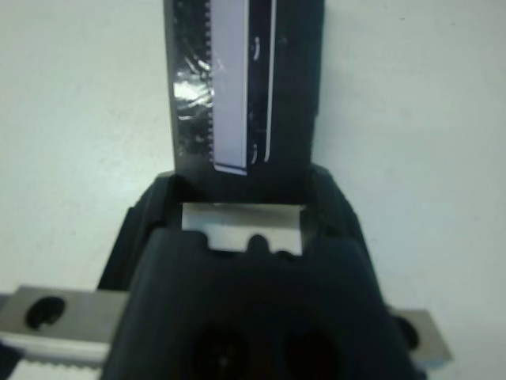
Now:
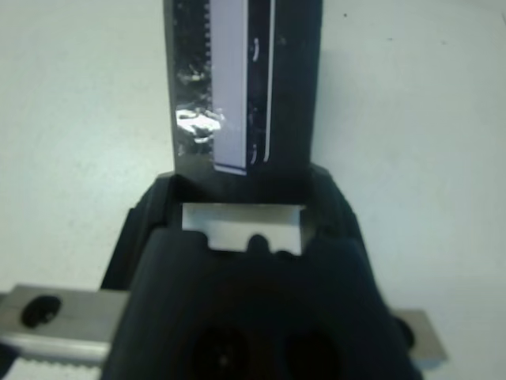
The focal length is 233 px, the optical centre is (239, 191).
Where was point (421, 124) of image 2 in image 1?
[438, 91]
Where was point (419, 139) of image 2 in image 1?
[436, 104]
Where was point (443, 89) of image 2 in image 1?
[458, 63]
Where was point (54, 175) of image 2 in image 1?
[92, 125]
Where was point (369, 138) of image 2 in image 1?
[388, 101]
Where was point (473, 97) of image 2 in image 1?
[486, 71]
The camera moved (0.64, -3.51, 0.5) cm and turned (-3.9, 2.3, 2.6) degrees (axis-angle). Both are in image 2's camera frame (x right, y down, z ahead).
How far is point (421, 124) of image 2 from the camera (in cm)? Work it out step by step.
In image 1: (438, 91)
Lens distortion: small
With the camera's turn undone = (438, 91) rotated by (3.9, -2.3, -2.6) degrees = (423, 66)
Shift in y = 66 - 124 = -58 px
Pixels from centre = 66 - 191 = -125 px
Depth = (focal length * move down - pixels from centre * move ahead) / shift = (233 * (-3.51) - (-125) * 0.5) / (-58) = (-817.83 - (-62.5)) / (-58) = -755.33 / (-58) = 13.0 cm
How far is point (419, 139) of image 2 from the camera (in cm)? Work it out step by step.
In image 1: (436, 104)
Lens distortion: small
With the camera's turn undone = (436, 104) rotated by (3.9, -2.3, -2.6) degrees = (421, 80)
Shift in y = 80 - 139 = -59 px
Pixels from centre = 80 - 191 = -111 px
Depth = (focal length * move down - pixels from centre * move ahead) / shift = (233 * (-3.51) - (-111) * 0.5) / (-59) = (-817.83 - (-55.5)) / (-59) = -762.33 / (-59) = 12.9 cm
